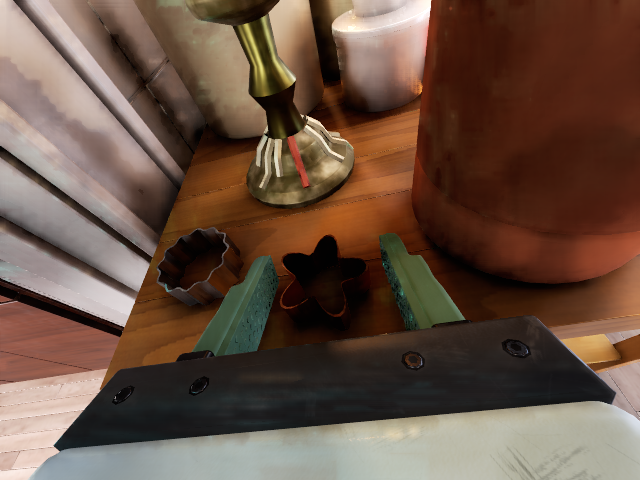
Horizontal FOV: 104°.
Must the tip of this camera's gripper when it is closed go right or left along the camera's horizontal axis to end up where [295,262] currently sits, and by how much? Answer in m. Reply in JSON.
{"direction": "left", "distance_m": 0.020}

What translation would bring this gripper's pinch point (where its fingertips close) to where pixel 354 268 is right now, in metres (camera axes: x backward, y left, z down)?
(0.003, -0.017, 0.005)

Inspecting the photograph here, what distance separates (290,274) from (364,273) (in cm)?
4.3

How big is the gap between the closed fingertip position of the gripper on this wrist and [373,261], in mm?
32

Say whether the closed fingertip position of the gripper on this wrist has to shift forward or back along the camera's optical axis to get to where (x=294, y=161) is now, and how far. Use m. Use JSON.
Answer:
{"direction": "forward", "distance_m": 0.044}

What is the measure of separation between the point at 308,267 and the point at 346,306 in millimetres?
45

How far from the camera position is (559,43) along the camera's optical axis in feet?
0.20

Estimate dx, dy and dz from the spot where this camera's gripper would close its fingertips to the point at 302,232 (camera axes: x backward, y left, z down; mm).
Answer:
(-37, 17, -17)

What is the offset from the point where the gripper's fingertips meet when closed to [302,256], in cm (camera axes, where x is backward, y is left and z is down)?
(0.0, 1.5, -0.2)

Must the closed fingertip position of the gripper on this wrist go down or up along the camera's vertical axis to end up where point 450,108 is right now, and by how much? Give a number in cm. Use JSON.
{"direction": "up", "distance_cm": 6.3}

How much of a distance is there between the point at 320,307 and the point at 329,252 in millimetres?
41

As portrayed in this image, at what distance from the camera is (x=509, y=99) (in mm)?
78

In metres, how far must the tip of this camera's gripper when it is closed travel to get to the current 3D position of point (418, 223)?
0.07

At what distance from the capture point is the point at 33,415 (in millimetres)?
1093

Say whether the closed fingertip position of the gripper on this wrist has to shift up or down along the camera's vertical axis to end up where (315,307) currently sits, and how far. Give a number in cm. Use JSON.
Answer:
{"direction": "down", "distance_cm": 2.6}

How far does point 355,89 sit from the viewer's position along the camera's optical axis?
259 millimetres

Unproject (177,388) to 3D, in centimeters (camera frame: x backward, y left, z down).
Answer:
(-6.1, 3.5, 3.6)

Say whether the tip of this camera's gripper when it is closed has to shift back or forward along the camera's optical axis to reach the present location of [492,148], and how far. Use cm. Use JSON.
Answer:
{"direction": "back", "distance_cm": 6.1}

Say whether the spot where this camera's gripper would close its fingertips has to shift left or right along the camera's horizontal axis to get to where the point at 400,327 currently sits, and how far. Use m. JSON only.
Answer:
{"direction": "right", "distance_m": 0.039}

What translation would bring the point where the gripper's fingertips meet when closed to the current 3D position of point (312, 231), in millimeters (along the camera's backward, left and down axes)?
(-35, 10, -18)
